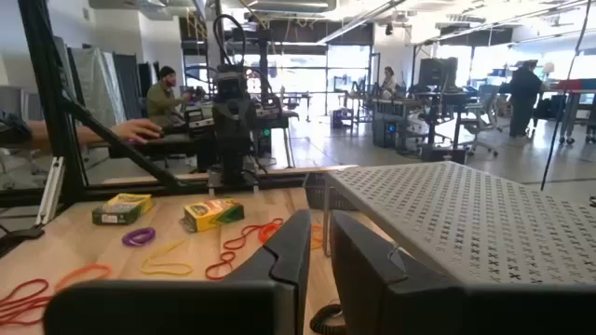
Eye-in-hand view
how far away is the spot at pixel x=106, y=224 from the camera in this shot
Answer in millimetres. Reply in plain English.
Looking through the camera, the spot at pixel x=106, y=224 is about 573 millimetres away.
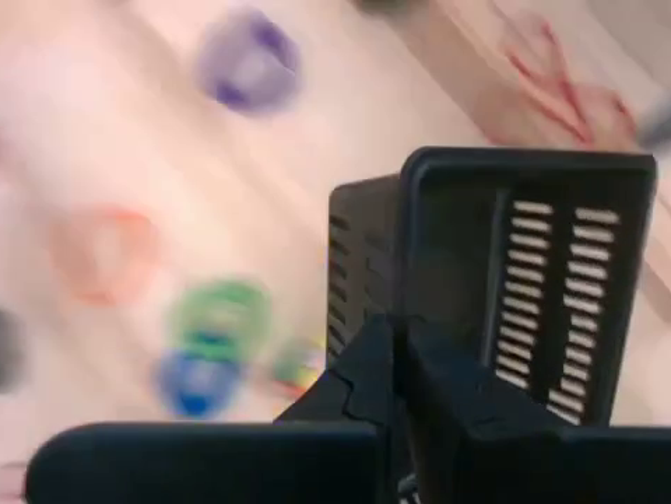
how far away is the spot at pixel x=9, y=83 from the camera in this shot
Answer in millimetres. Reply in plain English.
Looking through the camera, the spot at pixel x=9, y=83 is about 309 millimetres away.
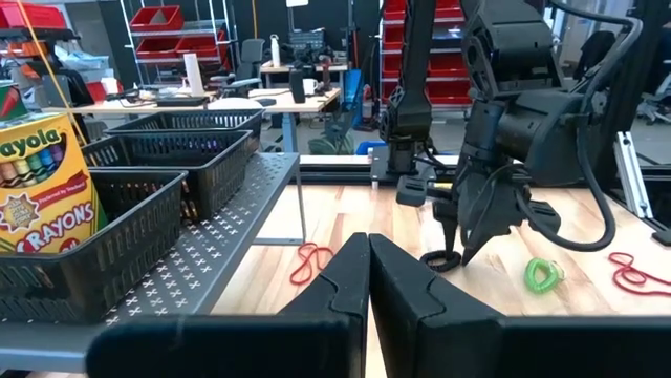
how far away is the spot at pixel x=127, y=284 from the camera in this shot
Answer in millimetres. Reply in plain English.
Looking through the camera, the spot at pixel x=127, y=284 is about 200 millimetres away.
